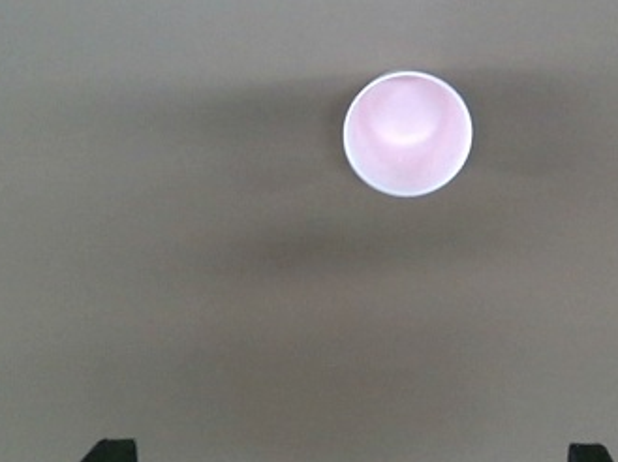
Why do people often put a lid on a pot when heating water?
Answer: A lid keeps the heat in, so the water boils sooner and uses less energy.
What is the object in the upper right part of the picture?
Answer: It looks like a round pink cup or bowl with a pale rim, seen from above.
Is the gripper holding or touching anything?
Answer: No, the gripper's fingers are apart and nothing is between them.
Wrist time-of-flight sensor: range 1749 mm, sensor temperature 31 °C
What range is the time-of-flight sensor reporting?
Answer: The time-of-flight sensor is reporting a range of 1749 mm.
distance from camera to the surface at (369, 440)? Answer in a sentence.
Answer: It's 601mm away.
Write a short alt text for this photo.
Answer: Overhead view of a plain grey-brown surface
